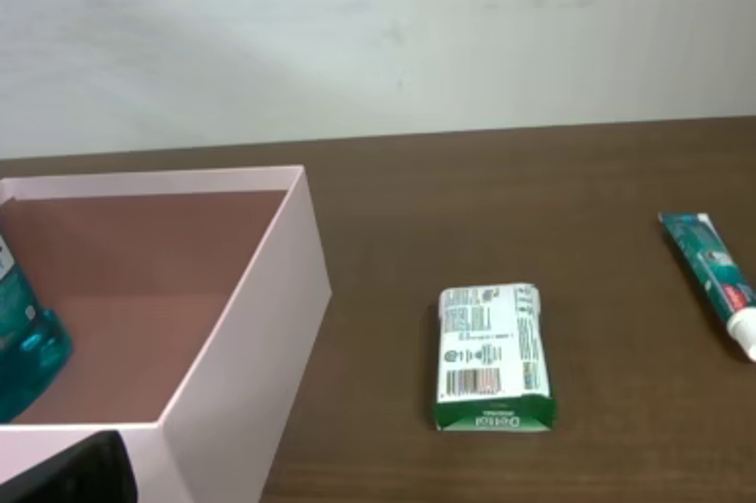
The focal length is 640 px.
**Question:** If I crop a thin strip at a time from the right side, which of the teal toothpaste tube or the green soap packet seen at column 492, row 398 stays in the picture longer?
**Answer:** The green soap packet

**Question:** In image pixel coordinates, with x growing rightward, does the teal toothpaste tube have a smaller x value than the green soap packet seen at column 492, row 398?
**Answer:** No

